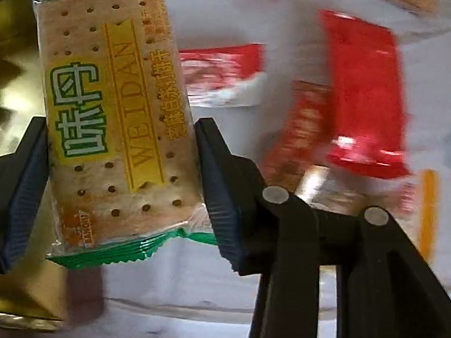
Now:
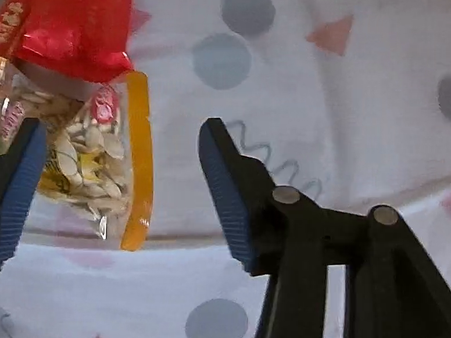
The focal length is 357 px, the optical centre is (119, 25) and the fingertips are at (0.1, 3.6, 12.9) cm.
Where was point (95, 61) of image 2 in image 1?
[385, 161]
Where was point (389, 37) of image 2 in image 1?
out of view
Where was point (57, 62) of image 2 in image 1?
[363, 165]
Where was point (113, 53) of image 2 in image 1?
[395, 153]
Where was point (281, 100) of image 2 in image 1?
out of view
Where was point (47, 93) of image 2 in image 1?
[353, 193]
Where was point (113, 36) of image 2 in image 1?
[394, 138]
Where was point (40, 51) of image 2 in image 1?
[350, 157]
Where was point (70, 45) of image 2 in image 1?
[371, 150]
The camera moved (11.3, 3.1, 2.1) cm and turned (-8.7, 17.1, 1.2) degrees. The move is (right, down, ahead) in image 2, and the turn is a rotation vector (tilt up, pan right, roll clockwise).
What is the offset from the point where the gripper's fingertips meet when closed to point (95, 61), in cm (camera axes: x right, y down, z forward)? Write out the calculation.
Match in image 1: (385, 161)
Lens distortion: too large to triangulate
Depth by eye ≈ 17.6 cm
Right of the camera = (x - centre x) × depth / focal length = (95 - 119) × 17.6 / 357 = -1.2 cm
Down from the camera = (y - centre y) × depth / focal length = (61 - 25) × 17.6 / 357 = 1.8 cm
Offset = (right, down, depth) - fingertips = (-1.2, 1.8, 17.6) - (0.1, 3.6, 12.9) = (-1.3, -1.8, 4.7) cm
If I closed now, would that point be between the fingertips? no
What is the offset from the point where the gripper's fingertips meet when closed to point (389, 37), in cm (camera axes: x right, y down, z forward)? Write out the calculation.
Match in image 1: out of view, so can't triangulate
Depth by eye ≈ 16.5 cm
Right of the camera ≈ 15.8 cm
Down from the camera ≈ 0.7 cm
Offset = (right, down, depth) - fingertips = (15.8, 0.7, 16.5) - (0.1, 3.6, 12.9) = (15.7, -2.9, 3.6) cm
If I closed now, would that point be between the fingertips? no
